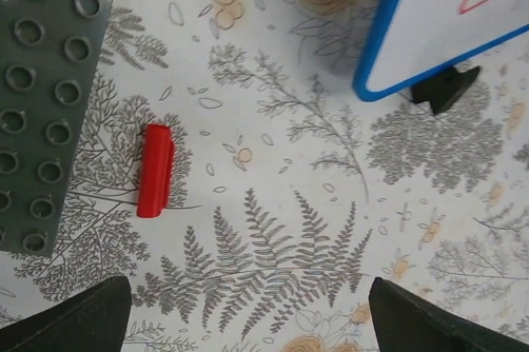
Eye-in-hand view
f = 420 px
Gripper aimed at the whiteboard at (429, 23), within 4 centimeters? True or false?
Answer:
false
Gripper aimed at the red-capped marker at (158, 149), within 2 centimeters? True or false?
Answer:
false
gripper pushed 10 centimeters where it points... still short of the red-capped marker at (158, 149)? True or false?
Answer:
false
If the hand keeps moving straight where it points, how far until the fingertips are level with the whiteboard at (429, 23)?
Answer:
0.09 meters
